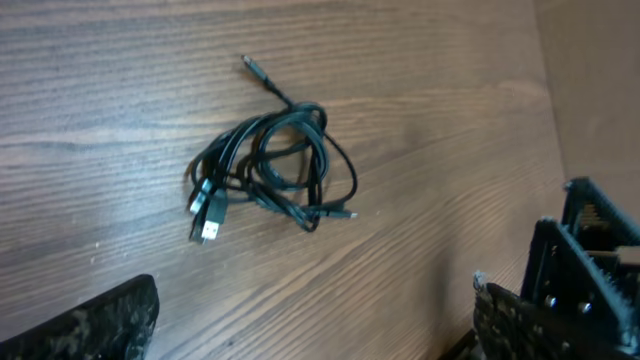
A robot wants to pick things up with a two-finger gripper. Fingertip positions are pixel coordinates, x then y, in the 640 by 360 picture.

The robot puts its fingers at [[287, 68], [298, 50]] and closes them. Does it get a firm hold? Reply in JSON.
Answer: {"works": false, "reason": "misses"}

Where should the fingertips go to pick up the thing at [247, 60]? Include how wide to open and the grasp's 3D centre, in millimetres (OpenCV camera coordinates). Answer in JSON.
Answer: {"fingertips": [[257, 93], [269, 72]], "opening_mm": 27, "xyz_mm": [-56, -95, 317]}

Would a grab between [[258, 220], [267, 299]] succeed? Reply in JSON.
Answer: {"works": false, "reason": "finger_hits_object"}

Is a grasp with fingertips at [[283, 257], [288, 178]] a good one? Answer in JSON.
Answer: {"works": true}

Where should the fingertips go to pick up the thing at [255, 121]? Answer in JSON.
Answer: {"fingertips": [[269, 105], [281, 165]]}

